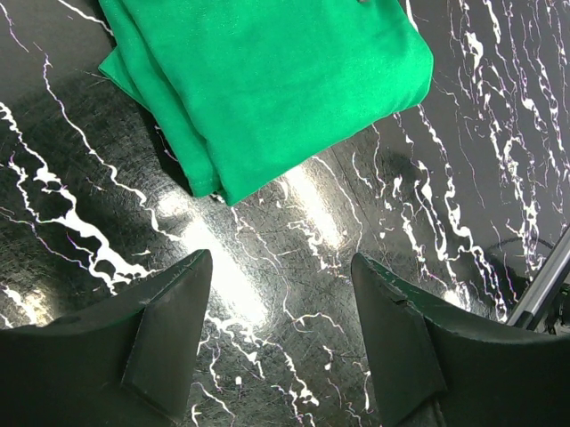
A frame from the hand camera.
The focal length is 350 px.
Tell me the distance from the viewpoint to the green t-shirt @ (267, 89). The camera is 22.7 cm from the green t-shirt @ (267, 89).
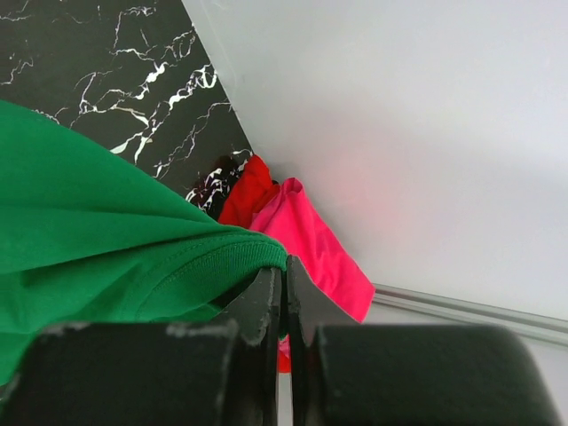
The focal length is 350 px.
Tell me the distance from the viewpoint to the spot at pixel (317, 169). The camera is 48.2 cm from the spot at pixel (317, 169).
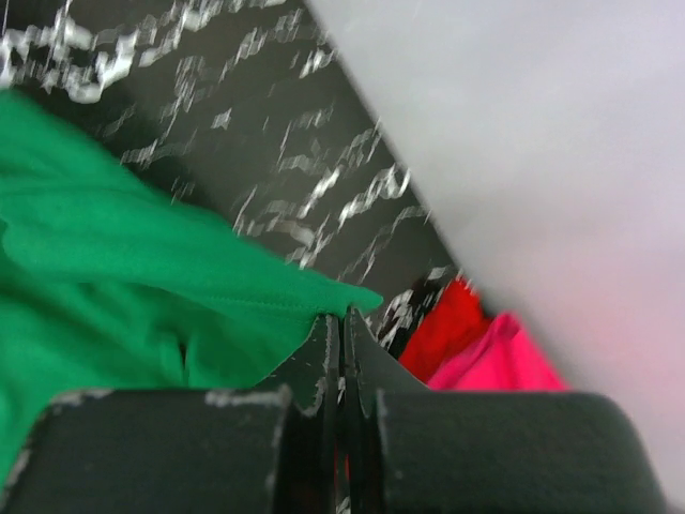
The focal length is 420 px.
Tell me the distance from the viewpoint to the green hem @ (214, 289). The camera is 17.3 cm from the green hem @ (214, 289).
